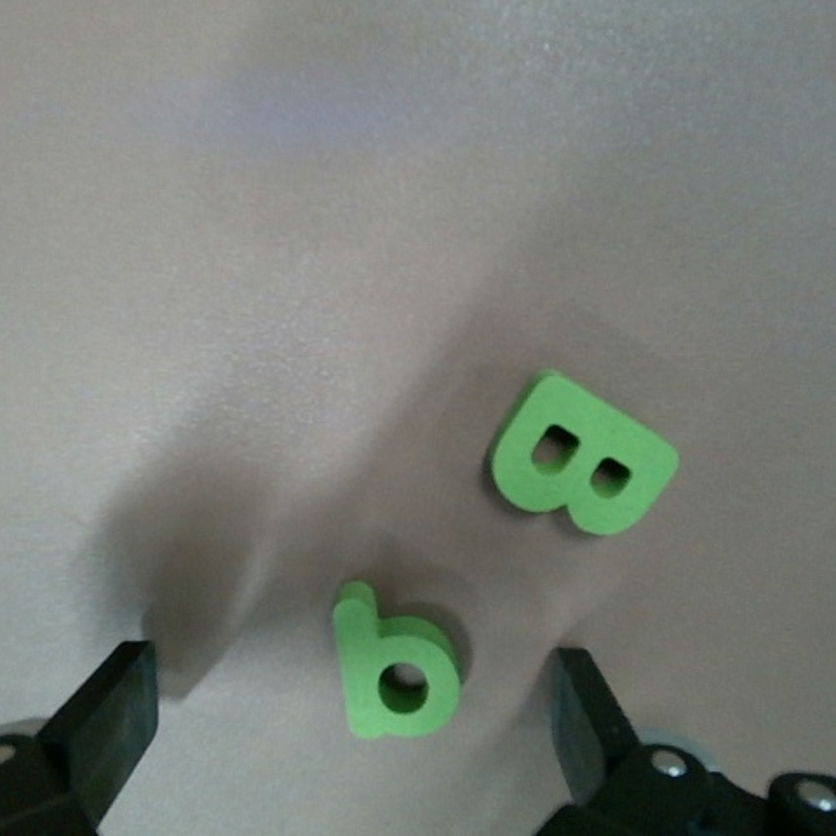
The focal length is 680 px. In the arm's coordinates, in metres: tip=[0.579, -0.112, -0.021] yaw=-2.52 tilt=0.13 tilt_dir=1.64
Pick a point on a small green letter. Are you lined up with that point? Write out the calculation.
Small green letter: at (375, 643)
Spot straight below the gripper: (355, 680)
Offset right in the image ~ 0.008 m
Offset up in the image ~ 0.023 m
Image right, in the arm's axes = (cos(yaw), sin(yaw)) = (cos(-2.52), sin(-2.52)) = (-0.813, -0.582)
Image up, in the arm's axes = (-sin(yaw), cos(yaw)) = (0.582, -0.813)
Move = offset right * image right + offset up * image up = 0.008 * (-0.813, -0.582) + 0.023 * (0.582, -0.813) = (0.007, -0.023) m
Goal = tip + move = (0.579, -0.112) + (0.007, -0.023) = (0.586, -0.135) m
Distance to move = sqrt(0.007**2 + (-0.023)**2) = 0.024 m
Lined up (within 0.02 m)? 0.024 >= 0.02, so no
